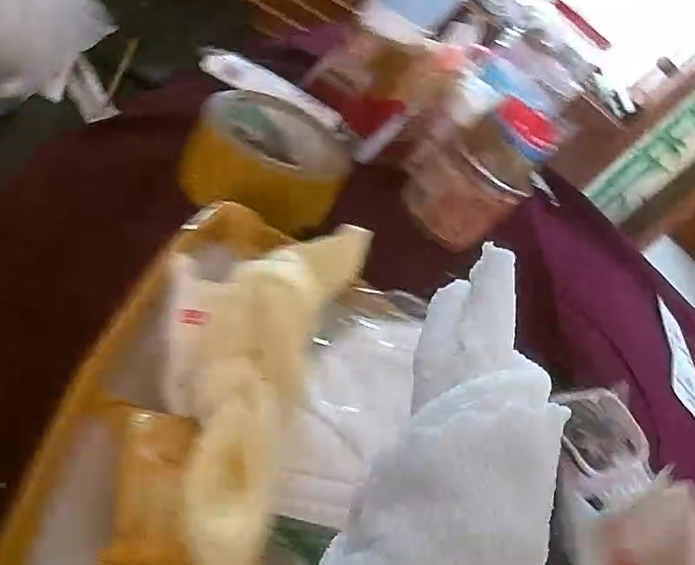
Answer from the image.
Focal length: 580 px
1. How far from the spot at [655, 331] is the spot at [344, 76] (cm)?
About 52.4 centimeters
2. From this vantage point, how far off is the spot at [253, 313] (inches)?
About 9.2 inches
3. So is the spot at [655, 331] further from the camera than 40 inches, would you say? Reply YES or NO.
NO
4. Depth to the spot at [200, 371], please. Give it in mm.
About 224 millimeters
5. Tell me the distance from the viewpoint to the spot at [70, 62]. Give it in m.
About 0.833 meters
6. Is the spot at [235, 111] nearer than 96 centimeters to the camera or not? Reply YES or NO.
YES
